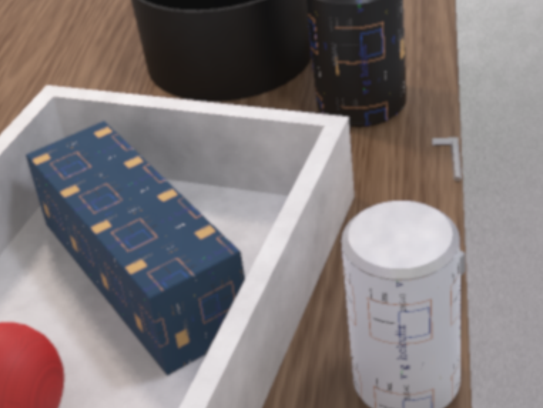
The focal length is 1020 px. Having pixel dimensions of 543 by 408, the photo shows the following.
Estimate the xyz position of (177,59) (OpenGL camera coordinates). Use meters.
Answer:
(-0.085, 0.131, -0.913)

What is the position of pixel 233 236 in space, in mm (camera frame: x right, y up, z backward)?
(-29, -24, -776)

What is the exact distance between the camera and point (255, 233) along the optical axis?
2.545ft

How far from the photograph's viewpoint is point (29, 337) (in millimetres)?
618

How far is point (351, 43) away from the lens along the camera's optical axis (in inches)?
32.17

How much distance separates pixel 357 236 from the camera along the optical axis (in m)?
0.58

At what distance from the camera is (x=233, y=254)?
2.141 ft

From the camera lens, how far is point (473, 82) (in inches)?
94.05

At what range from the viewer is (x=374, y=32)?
2.665ft

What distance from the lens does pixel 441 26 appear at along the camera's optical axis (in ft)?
3.27

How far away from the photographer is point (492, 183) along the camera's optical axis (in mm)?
2088
